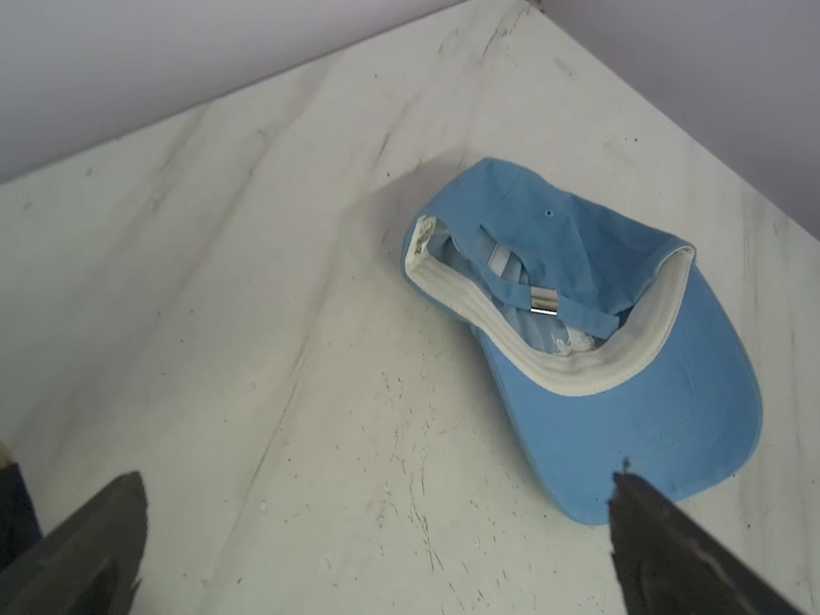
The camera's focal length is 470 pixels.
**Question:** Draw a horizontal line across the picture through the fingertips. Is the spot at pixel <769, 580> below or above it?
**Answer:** In the picture, the spot at pixel <769, 580> is below the fingertips.

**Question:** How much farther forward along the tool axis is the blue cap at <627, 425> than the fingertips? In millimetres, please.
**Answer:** Around 164 mm to go.

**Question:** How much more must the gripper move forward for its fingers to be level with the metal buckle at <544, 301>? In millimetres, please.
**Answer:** 234 mm more.

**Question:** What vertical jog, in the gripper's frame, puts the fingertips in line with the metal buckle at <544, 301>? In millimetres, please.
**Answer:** It's 112 mm down in the gripper's frame.

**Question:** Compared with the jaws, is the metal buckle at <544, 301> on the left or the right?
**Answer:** The metal buckle at <544, 301>? right.

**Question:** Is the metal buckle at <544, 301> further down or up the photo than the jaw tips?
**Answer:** The metal buckle at <544, 301> is further up in the photo.

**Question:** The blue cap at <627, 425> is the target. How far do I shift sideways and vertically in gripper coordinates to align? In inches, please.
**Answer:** Move the gripper 6.5 in right and 6.2 in down.

